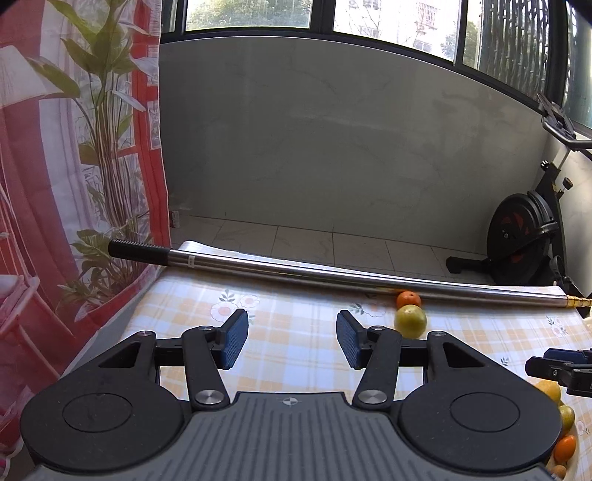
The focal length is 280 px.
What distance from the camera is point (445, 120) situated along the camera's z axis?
1.089 metres

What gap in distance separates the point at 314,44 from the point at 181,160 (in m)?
0.890

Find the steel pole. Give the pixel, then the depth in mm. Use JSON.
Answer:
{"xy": [333, 275], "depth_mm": 409}

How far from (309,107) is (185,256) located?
3.362 feet

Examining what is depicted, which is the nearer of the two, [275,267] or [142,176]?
[275,267]

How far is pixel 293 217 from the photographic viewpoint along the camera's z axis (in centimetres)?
148.3

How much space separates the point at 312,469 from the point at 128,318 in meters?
0.829

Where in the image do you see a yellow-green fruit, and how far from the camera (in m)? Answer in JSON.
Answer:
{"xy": [410, 321], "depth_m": 0.329}

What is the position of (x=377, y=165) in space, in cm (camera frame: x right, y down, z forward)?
(42.7, -41.4, 127.2)

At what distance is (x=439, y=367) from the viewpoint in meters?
0.069

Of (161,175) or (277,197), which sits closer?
(161,175)

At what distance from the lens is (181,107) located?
3.885ft

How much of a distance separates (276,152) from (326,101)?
0.348 metres

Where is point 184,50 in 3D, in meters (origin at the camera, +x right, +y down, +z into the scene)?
(-0.512, -0.967, 1.011)

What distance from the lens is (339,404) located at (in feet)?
0.190

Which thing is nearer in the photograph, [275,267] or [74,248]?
[275,267]

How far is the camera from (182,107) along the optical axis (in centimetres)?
118.4

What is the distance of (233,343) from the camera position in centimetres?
10.8

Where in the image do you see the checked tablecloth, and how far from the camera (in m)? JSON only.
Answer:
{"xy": [296, 333], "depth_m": 0.343}

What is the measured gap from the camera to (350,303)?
15.62 inches

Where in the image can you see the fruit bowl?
(566, 477)
